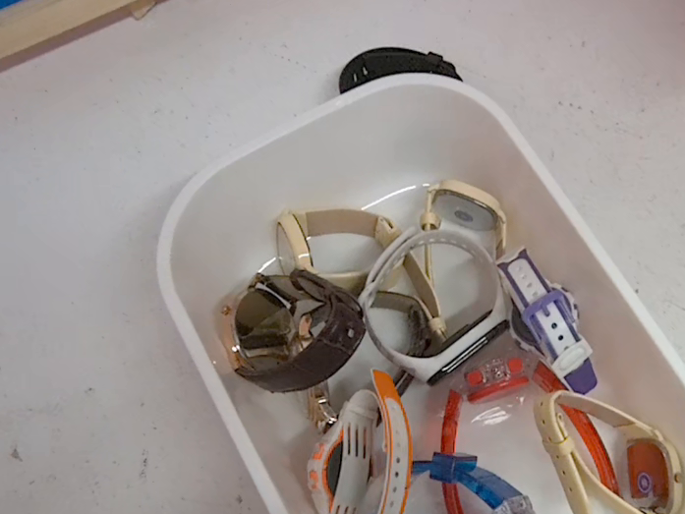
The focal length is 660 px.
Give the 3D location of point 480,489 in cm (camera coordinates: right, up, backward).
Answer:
(5.4, -8.6, -24.5)

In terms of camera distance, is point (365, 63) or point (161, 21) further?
point (161, 21)

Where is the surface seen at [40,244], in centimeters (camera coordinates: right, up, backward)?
(-14.6, 0.1, -38.1)

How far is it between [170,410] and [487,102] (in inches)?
7.87

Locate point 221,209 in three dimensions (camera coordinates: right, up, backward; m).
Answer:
(-0.049, 0.017, -0.316)

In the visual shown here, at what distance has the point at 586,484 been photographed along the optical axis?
0.252m

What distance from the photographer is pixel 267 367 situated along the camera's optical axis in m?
0.298

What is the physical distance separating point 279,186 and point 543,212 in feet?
0.403

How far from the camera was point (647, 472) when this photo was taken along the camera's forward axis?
0.262 meters

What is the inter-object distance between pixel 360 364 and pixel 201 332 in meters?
0.071

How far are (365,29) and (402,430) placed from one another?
0.239 m

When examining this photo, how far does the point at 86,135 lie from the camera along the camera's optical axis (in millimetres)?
407

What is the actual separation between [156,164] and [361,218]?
11.6 cm

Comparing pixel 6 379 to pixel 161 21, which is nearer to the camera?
pixel 6 379

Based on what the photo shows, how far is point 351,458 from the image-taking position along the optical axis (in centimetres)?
27.7

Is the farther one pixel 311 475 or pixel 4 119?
pixel 4 119

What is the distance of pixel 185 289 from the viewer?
296mm

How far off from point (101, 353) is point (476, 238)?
19.1 centimetres

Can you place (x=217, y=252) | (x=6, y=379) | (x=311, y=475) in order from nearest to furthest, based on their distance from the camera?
(x=311, y=475), (x=217, y=252), (x=6, y=379)

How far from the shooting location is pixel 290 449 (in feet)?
0.998

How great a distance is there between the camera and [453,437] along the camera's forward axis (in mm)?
284

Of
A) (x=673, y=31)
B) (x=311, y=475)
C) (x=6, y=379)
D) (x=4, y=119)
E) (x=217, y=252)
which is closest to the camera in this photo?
(x=311, y=475)

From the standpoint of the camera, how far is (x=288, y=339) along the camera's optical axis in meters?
0.303
